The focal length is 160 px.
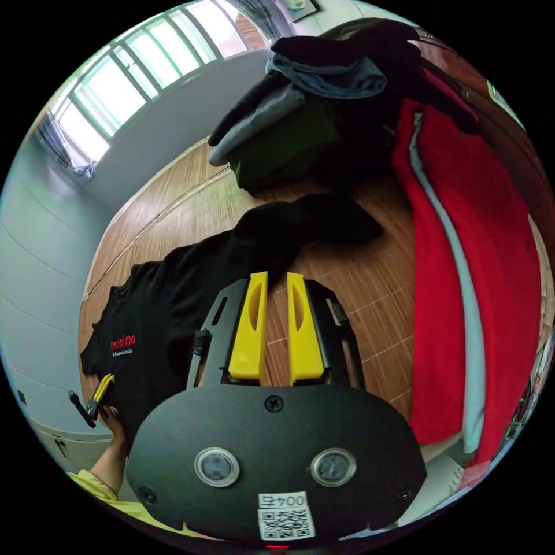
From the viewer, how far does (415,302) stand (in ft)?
0.616

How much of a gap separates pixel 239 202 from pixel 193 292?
0.811 feet

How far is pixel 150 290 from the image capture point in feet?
1.210

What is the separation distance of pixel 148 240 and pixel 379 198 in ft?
2.401

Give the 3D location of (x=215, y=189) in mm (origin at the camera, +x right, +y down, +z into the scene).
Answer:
(-188, -293, 444)

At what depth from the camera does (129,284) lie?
42.5cm

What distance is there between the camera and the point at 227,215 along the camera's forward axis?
14.70 inches

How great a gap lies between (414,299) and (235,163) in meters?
0.465

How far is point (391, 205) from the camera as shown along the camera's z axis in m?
0.253

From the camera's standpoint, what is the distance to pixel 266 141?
274mm

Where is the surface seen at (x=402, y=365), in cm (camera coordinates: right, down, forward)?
(17.6, 11.3, 16.7)

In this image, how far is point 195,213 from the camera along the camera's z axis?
0.428 meters

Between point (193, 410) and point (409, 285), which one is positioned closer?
point (193, 410)

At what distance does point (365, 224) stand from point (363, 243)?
36 millimetres

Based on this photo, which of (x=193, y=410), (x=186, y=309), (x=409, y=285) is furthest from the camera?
(x=186, y=309)

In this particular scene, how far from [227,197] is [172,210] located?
0.268 meters

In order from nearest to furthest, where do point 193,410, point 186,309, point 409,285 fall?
point 193,410 → point 409,285 → point 186,309

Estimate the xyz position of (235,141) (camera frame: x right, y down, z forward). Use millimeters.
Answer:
(-92, -325, 283)

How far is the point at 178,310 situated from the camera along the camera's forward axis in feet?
1.024

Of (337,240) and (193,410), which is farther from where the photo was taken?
(337,240)

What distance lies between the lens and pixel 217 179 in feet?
1.538

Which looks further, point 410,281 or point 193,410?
point 410,281

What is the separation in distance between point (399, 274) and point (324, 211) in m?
0.171
